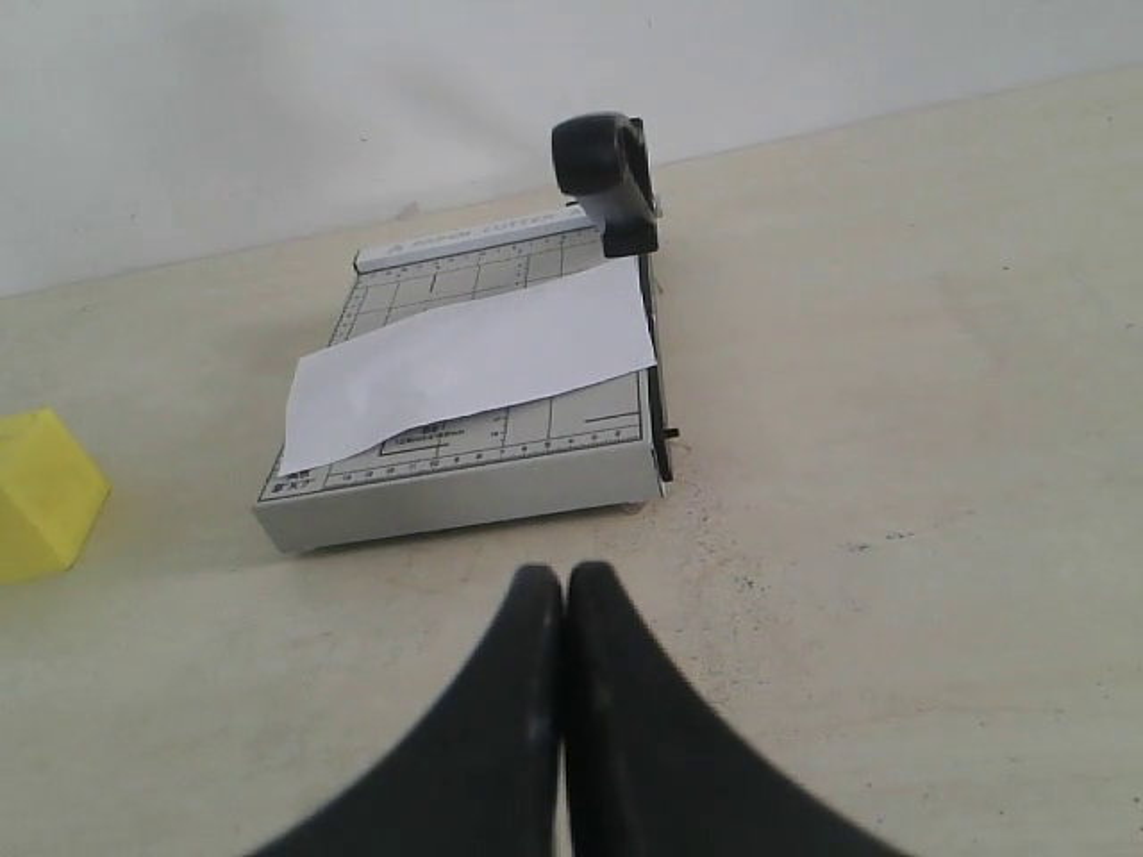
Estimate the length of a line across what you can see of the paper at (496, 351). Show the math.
True size ≈ 18.3 cm
Opposite edges: (288, 414), (643, 307)
Apparent size = √((643 − 288)² + (414 − 307)²) = 371 px
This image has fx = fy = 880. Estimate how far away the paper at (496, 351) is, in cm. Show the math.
Distance from the camera = focal length × true size ÷ apparent size = 880 × 18.3 ÷ 371 = 43.4 cm
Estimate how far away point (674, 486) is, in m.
0.385
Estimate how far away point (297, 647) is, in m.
0.367
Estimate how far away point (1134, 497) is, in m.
0.322
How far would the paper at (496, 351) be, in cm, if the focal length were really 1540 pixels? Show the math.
Distance from the camera = focal length × true size ÷ apparent size = 1540 × 18.3 ÷ 371 = 76.0 cm
